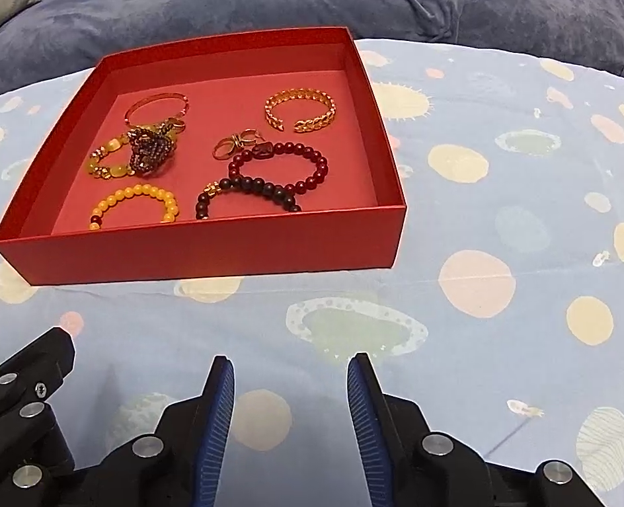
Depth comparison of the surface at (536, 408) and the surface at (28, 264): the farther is the surface at (28, 264).
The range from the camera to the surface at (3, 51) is 722 millimeters.
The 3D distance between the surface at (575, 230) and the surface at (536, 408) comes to 140 millimeters.
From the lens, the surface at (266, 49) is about 353 millimeters away.
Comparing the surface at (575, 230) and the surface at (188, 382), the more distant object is the surface at (575, 230).
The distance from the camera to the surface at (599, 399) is 176 millimeters.
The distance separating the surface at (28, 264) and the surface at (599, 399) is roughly 346 millimeters.
